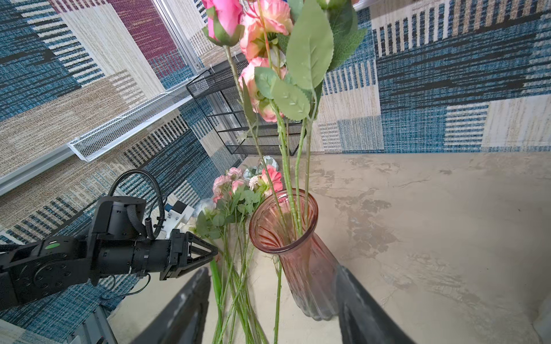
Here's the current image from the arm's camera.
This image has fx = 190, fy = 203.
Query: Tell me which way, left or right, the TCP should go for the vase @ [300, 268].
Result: Right
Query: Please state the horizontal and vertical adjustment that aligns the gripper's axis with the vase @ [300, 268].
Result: 4.1 cm to the right, then 14.4 cm down
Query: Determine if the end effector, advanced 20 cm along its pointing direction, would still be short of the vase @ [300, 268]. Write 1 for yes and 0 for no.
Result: 0
